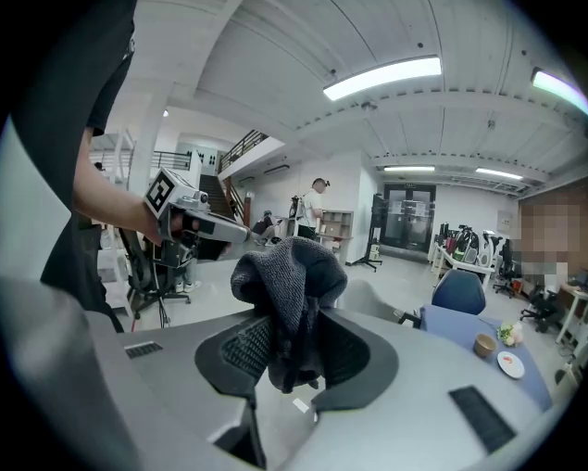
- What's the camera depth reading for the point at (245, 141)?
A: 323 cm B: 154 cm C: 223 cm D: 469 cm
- D
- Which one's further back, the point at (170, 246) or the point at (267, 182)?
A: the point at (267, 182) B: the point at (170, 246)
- A
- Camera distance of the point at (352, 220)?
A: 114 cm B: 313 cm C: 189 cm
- B
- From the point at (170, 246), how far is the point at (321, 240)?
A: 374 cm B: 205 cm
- A
